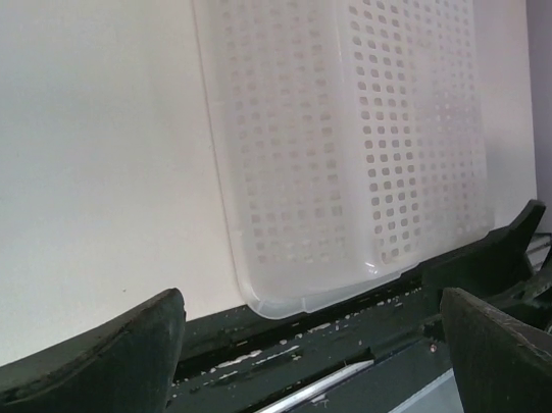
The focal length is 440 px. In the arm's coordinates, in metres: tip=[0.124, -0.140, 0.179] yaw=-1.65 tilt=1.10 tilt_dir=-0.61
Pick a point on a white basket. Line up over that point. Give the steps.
White basket: pixel (342, 133)
Going straight down, the gripper lands at: (119, 275)
Error right in the image ~ 0.102 m
Error up in the image ~ 0.088 m
Image right, in the arm's axes = (cos(yaw), sin(yaw)) = (cos(-1.65), sin(-1.65)) = (-0.079, -0.997)
Image up, in the arm's axes = (-sin(yaw), cos(yaw)) = (0.997, -0.079)
Move = error right * image right + error up * image up = 0.102 * (-0.079, -0.997) + 0.088 * (0.997, -0.079) = (0.080, -0.109) m
Target = tip + move = (0.124, -0.140) + (0.080, -0.109) = (0.204, -0.249) m
Length of the move = sqrt(0.080**2 + (-0.109)**2) = 0.135 m
Lined up before moving (within 0.02 m)? 0.135 >= 0.02, so no
